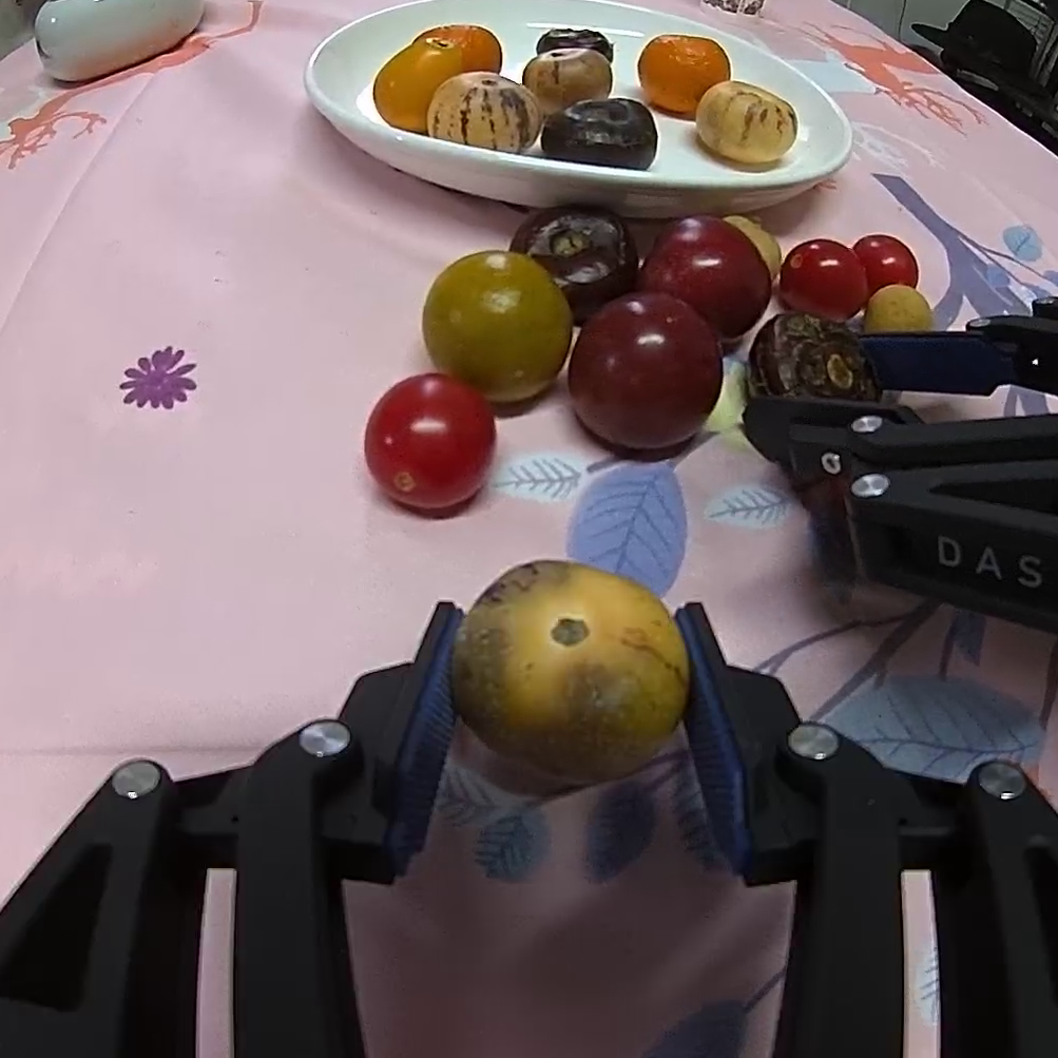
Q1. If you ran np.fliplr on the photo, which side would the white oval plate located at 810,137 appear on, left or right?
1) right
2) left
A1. 2)

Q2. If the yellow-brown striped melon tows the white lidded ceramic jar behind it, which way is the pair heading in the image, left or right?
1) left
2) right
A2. 2)

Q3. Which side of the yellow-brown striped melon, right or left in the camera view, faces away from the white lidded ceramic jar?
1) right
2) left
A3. 1)

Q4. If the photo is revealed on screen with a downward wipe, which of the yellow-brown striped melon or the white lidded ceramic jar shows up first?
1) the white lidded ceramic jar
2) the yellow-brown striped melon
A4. 1)

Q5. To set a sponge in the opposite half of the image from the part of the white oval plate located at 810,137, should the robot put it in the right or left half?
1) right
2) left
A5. 2)

